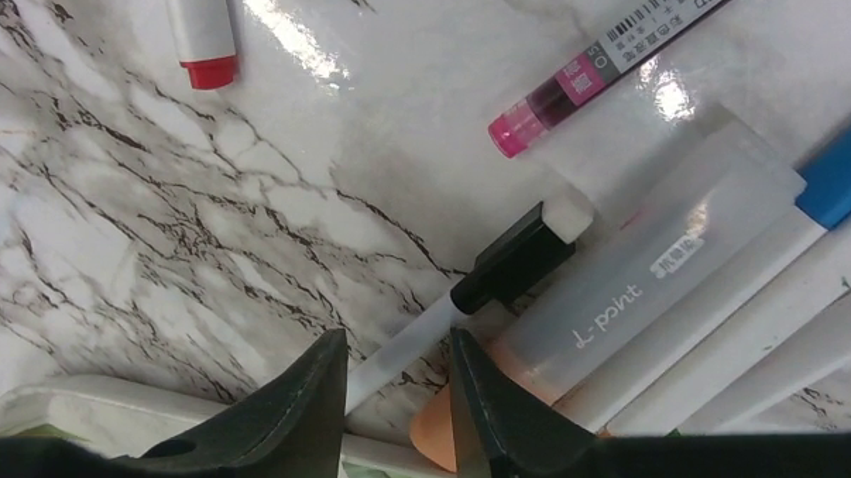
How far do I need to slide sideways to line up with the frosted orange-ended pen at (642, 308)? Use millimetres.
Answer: Right 59 millimetres.
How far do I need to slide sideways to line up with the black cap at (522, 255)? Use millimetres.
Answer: Right 30 millimetres.
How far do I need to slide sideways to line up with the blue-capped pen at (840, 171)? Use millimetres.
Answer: Right 91 millimetres.
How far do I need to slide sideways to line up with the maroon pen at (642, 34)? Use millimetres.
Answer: Right 50 millimetres.
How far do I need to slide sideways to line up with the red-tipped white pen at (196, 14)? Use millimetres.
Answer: Left 43 millimetres.
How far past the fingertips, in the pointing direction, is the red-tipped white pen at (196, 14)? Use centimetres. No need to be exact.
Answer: About 4 centimetres.
